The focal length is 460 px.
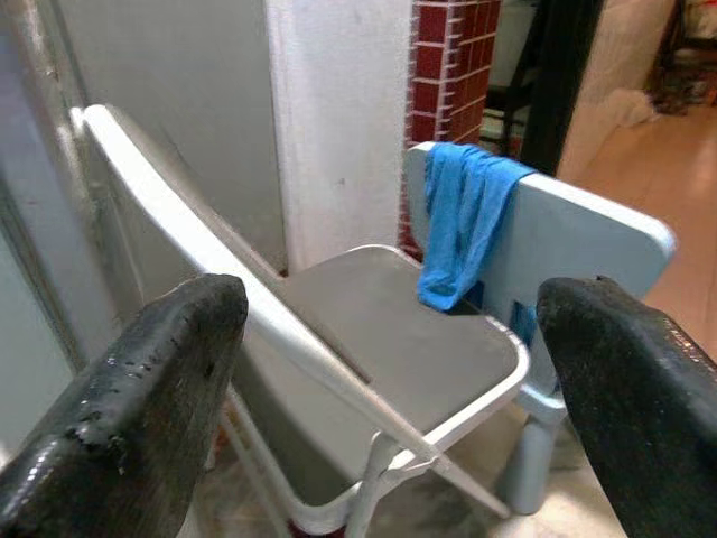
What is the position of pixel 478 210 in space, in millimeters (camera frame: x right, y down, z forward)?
(160, -71, 587)

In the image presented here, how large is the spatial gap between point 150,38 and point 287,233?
0.515 m

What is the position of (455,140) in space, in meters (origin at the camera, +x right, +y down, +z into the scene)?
(0.164, -0.205, 0.745)

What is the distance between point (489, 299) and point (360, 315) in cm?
19.4

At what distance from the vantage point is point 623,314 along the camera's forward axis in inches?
2.91

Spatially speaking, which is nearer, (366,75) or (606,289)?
(606,289)

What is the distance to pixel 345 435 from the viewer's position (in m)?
0.504

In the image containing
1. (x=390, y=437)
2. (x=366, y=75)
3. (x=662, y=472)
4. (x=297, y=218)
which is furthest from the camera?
(x=297, y=218)

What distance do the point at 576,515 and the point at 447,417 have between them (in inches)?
19.49

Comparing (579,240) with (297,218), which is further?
(297,218)

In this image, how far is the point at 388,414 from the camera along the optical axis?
0.351m

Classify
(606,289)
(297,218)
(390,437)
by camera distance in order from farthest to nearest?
(297,218), (390,437), (606,289)

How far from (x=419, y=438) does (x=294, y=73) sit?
0.700 m

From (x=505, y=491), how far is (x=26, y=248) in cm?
84.4

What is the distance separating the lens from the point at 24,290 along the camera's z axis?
0.272 meters

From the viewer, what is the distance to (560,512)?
0.821 metres

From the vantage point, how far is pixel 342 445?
494 millimetres

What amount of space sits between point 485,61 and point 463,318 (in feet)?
1.429

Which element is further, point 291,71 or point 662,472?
point 291,71

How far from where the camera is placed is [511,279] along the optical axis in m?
0.622

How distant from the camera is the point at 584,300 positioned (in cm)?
8.4

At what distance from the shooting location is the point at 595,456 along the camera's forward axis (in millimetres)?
79

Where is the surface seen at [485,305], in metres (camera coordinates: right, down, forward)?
(0.196, 0.062, 0.683)
